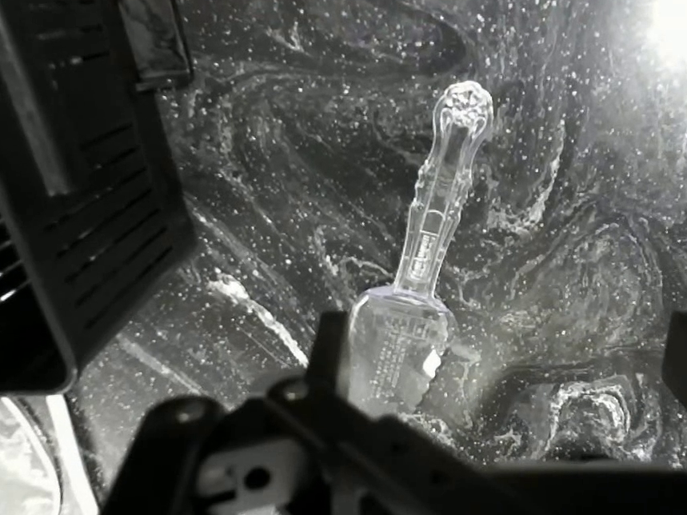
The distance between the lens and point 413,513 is 0.08 meters.
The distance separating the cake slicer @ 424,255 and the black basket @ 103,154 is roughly 0.16 meters.
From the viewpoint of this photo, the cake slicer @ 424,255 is 0.31 meters away.
